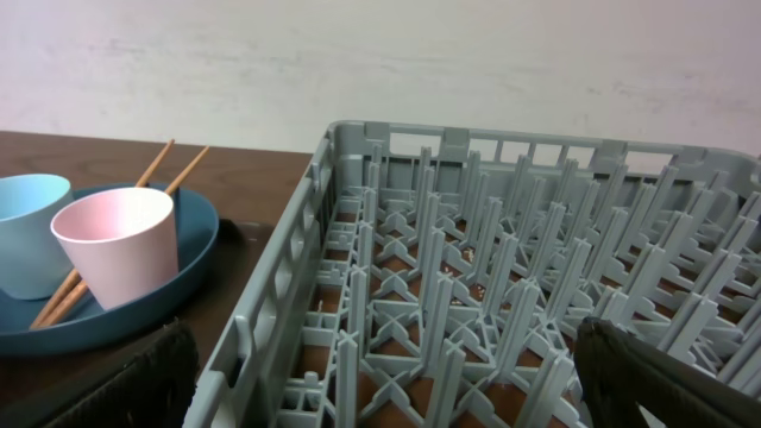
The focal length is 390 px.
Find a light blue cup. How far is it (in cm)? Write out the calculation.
Location: (36, 194)
Opposite edges: (36, 174), (36, 299)
Size in the image = 299 - 174 = 125 px
Actual size ≈ 10.2 cm
Depth = focal length * actual size / size in the image = 390 * 10.2 / 125 = 31.8 cm
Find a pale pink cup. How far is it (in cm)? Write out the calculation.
Location: (112, 227)
Opposite edges: (100, 192), (150, 291)
Size in the image = sqrt((150 - 100)^2 + (291 - 192)^2) = 111 px
Actual size ≈ 8.8 cm
Depth = focal length * actual size / size in the image = 390 * 8.8 / 111 = 30.9 cm
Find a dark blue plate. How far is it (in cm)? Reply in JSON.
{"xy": [93, 327], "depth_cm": 25.0}
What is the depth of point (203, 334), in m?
0.297
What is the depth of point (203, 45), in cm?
54.6
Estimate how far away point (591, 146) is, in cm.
45.5
